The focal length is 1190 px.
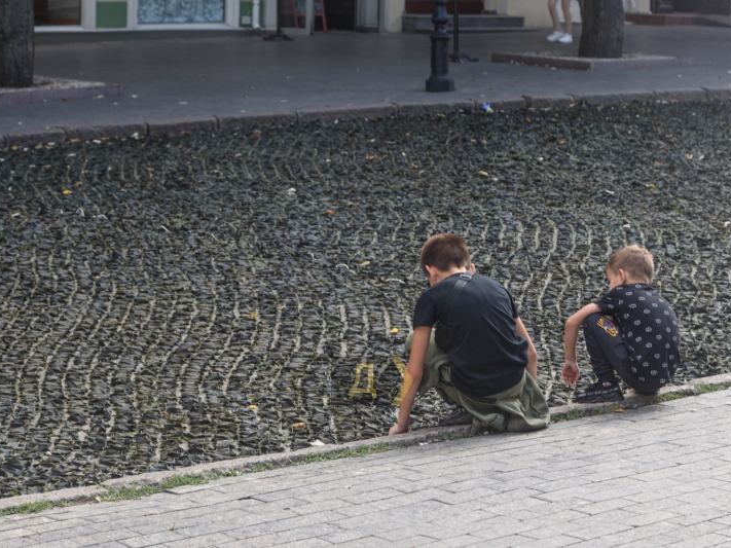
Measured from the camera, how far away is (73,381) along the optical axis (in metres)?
6.02

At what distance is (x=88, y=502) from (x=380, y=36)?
22034mm

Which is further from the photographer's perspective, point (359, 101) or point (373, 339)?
point (359, 101)

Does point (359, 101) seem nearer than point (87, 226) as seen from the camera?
No

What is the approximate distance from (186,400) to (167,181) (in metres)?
5.17

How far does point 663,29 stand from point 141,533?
28.1 meters

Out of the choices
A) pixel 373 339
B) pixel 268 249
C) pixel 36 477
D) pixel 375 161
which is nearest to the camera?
pixel 36 477

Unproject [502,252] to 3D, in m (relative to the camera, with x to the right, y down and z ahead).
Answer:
(1.01, -0.16, 8.81)

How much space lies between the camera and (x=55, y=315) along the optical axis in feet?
23.2

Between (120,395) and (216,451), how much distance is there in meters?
0.86

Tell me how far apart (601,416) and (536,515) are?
152 centimetres

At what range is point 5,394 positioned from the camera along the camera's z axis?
581 cm

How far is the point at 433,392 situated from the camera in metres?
6.13

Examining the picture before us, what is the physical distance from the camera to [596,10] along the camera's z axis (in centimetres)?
1898

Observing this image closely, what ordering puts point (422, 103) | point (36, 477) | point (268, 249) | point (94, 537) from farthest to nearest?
point (422, 103), point (268, 249), point (36, 477), point (94, 537)

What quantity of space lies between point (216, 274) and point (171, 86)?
29.1 ft

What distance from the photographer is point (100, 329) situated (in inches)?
270

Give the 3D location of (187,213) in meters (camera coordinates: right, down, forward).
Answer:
(-1.44, -0.49, 9.63)

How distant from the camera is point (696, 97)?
1644 centimetres

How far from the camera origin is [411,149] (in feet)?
40.8

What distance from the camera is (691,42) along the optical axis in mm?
25758

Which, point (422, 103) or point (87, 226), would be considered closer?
point (87, 226)

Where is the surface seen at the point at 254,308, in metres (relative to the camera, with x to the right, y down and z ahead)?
(-0.69, 0.22, 7.35)
